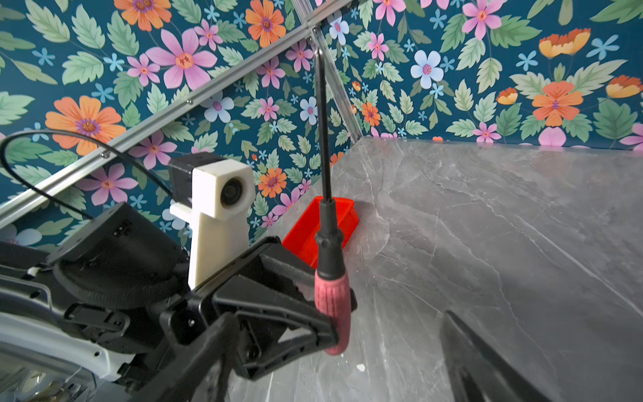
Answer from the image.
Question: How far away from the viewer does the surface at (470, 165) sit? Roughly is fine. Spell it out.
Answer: five hundred twenty-eight millimetres

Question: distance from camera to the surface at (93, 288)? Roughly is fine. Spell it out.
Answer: one hundred sixty-four millimetres

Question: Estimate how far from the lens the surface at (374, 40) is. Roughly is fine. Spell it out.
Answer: six hundred twenty-nine millimetres

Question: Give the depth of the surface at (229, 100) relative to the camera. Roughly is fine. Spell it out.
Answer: six hundred sixty-nine millimetres

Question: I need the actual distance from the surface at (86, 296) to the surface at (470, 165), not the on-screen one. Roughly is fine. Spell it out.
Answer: six hundred thirty-eight millimetres

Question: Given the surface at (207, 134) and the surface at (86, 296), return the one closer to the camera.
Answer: the surface at (86, 296)

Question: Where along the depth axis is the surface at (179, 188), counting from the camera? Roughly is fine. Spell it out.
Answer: one hundred forty-seven millimetres

